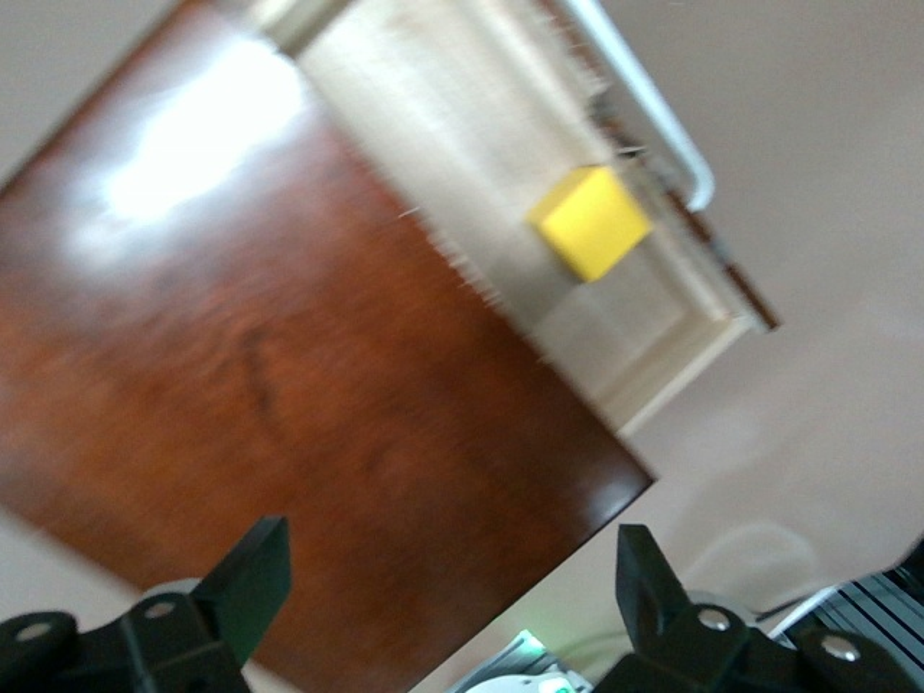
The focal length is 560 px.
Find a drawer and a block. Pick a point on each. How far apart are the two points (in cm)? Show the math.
Drawer: pixel (477, 143), depth ≈ 35.4 cm
Block: pixel (589, 221), depth ≈ 33.6 cm
Difference across the image ≈ 8.6 cm
Depth difference = 35.4 − 33.6 = 1.8 cm
Total distance = √(difference across the image² + depth difference²) = √(8.6² + 1.8²) = 8.8 cm
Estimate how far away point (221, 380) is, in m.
0.28
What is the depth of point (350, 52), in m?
0.32
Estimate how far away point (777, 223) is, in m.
0.53
